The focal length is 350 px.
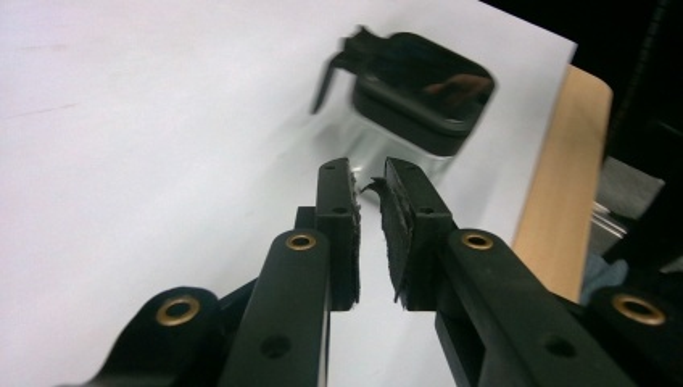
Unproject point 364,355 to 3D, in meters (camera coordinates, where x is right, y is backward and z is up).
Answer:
(0.013, -0.191, -0.088)

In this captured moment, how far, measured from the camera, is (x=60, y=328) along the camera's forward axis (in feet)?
0.554

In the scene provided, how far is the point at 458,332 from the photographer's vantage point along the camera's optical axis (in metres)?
0.068

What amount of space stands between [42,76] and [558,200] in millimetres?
423

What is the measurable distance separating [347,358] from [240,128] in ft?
0.590

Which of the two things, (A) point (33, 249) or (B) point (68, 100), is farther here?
(B) point (68, 100)

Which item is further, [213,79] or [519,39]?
[519,39]

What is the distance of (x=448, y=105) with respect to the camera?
0.187 m

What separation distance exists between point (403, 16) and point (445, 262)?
43.5 centimetres

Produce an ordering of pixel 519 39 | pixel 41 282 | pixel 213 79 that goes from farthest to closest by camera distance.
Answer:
pixel 519 39 → pixel 213 79 → pixel 41 282

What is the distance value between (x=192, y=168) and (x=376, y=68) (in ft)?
0.455

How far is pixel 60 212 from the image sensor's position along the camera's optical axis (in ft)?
0.664

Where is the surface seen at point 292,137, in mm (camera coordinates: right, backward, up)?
(-39, -274, 44)

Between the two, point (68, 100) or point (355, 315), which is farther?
point (68, 100)

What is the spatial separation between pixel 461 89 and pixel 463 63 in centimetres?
2.7

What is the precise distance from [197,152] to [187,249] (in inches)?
2.97

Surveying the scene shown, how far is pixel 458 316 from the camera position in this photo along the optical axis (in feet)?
0.228

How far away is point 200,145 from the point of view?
0.251m

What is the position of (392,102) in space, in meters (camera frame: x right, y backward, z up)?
(0.027, -0.187, 0.049)

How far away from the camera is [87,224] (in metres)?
0.201

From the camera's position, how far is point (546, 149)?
337 mm

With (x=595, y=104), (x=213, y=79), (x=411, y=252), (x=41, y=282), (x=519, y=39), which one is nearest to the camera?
(x=411, y=252)

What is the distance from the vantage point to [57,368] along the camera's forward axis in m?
0.160
